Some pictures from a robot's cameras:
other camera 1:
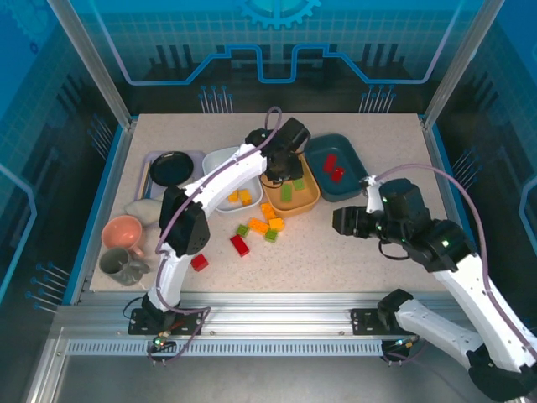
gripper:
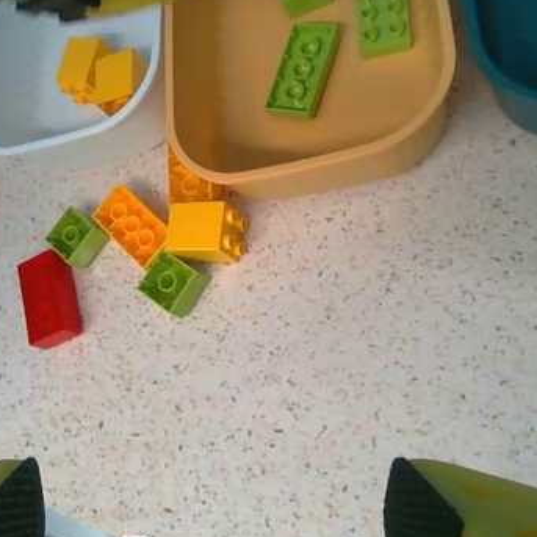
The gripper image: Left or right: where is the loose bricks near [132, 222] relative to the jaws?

left

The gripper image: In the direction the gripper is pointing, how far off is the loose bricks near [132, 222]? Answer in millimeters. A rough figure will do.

320

